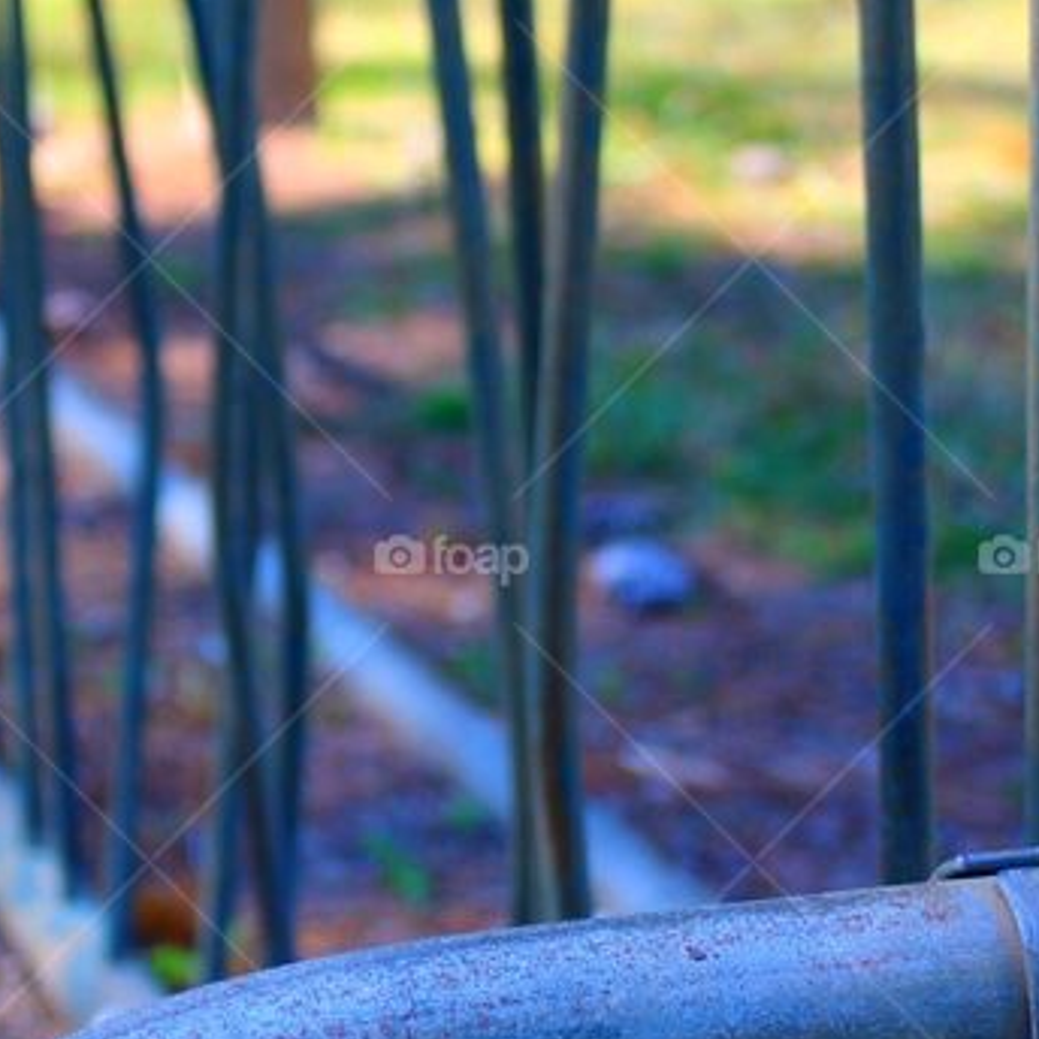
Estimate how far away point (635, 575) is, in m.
3.936
